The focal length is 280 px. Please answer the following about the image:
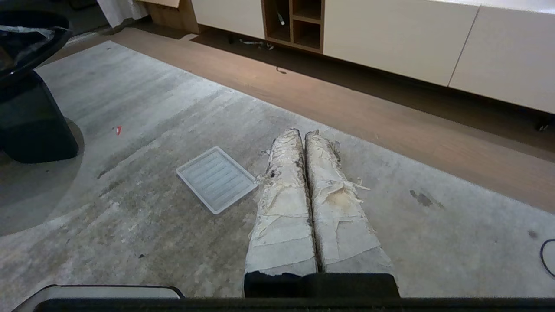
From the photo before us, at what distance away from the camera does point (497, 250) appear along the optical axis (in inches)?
29.69

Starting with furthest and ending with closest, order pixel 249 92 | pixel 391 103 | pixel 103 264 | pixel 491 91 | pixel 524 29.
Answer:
pixel 249 92 → pixel 391 103 → pixel 491 91 → pixel 524 29 → pixel 103 264

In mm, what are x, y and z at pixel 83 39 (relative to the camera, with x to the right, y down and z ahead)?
(-1447, -881, 2053)

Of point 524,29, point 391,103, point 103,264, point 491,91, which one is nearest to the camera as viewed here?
point 103,264

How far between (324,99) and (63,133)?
3.471ft

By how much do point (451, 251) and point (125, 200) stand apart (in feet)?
3.297

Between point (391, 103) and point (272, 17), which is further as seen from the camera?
point (272, 17)

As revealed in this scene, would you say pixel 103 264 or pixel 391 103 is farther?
pixel 391 103

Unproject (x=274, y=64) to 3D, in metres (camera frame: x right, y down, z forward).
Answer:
(-0.021, -0.526, 1.578)

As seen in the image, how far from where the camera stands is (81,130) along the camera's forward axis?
1232 mm

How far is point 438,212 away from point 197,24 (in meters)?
1.862

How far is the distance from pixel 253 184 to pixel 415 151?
606 mm

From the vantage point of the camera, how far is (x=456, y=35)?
991 mm

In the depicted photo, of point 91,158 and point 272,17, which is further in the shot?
point 272,17

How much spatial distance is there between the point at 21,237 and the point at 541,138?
1.823 meters

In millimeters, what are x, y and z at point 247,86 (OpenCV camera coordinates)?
(-156, -361, 1423)

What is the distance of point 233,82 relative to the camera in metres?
1.461

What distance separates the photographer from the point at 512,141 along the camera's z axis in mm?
1035

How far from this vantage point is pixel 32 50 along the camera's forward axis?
801 millimetres

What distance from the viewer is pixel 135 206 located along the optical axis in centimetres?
90.8

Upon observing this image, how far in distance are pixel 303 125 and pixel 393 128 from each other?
36.4 cm

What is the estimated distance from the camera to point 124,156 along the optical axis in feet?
3.574

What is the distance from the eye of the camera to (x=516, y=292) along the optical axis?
2.192 feet
